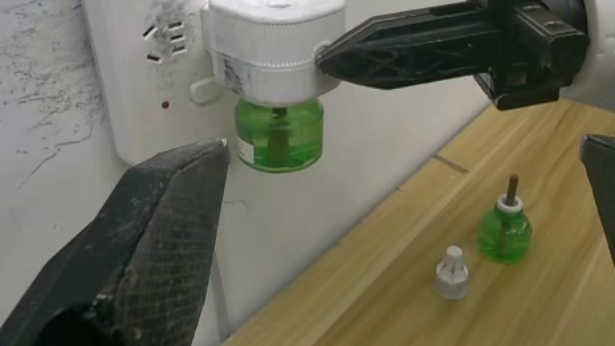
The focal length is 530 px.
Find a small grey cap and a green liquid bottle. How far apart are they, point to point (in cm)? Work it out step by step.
Small grey cap: at (452, 272), depth ≈ 39.1 cm
Green liquid bottle: at (279, 133), depth ≈ 21.8 cm
Difference across the image ≈ 15.0 cm
Depth difference = 39.1 − 21.8 = 17.3 cm
Total distance = √(difference across the image² + depth difference²) = √(15.0² + 17.3²) = 22.9 cm
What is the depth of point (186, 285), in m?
0.077
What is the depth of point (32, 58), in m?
0.211
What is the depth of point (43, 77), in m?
0.216
